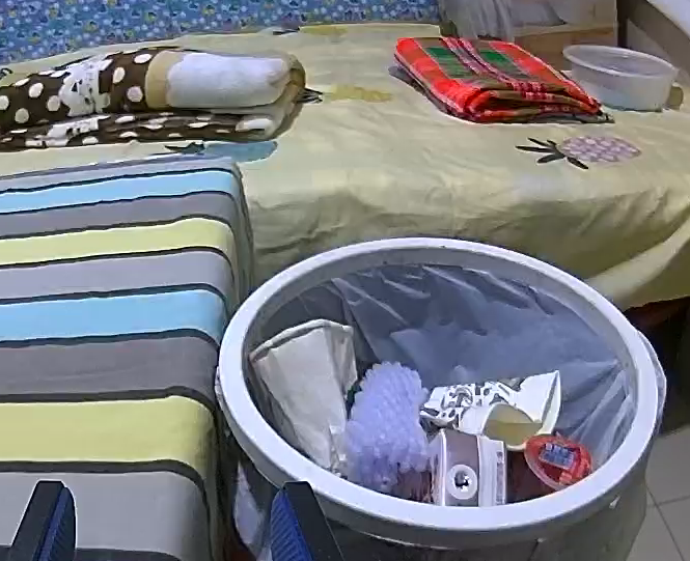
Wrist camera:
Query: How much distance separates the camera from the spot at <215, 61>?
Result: 86.7 centimeters.
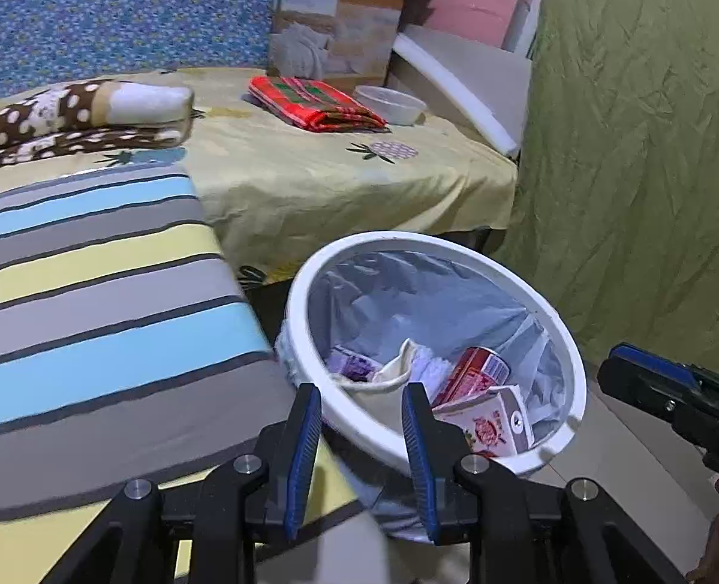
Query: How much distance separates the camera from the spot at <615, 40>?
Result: 63.9 centimeters.
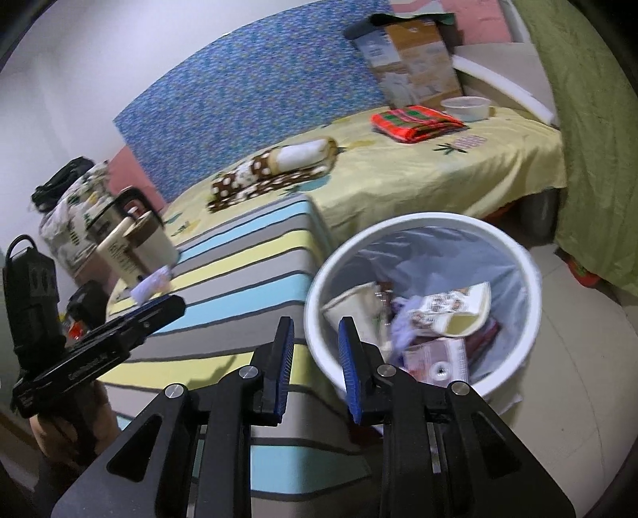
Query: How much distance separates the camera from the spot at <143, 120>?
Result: 112.8 centimeters.
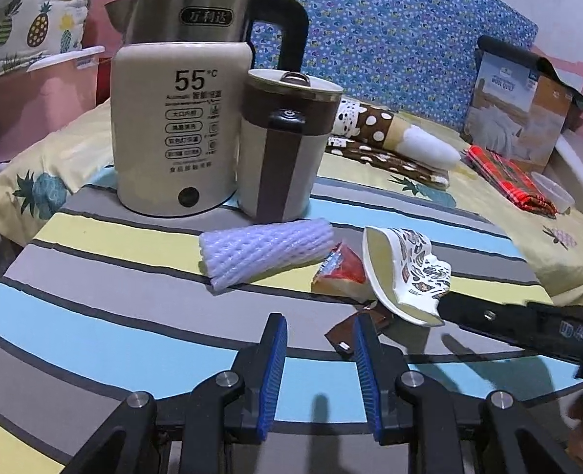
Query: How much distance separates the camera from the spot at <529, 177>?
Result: 96.3 centimeters.
